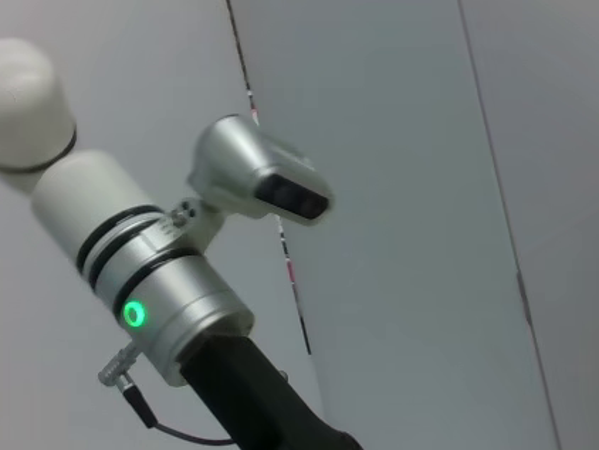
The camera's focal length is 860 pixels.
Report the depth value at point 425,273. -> 85.0 cm
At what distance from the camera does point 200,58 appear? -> 105.1 cm
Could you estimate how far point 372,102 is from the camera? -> 86.5 cm
